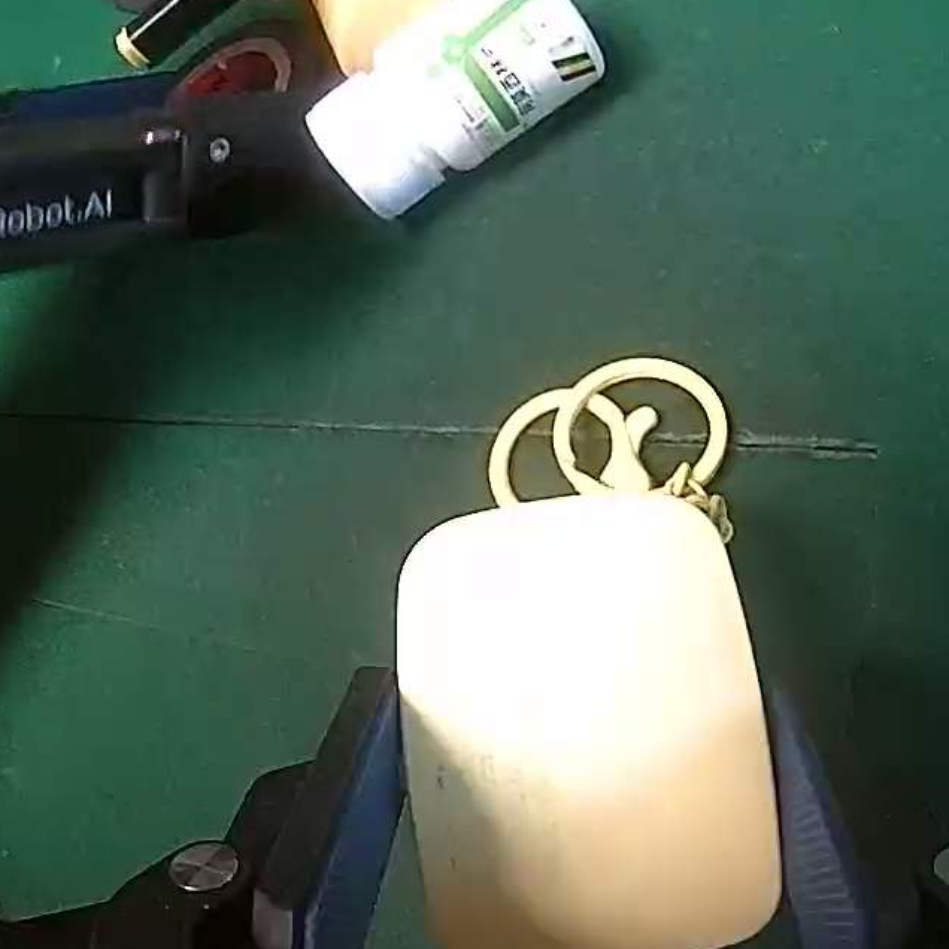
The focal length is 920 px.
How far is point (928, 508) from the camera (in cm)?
14.0
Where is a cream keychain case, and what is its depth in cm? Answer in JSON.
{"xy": [591, 737], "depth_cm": 10.4}
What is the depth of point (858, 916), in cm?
7.2
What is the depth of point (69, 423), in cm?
21.5
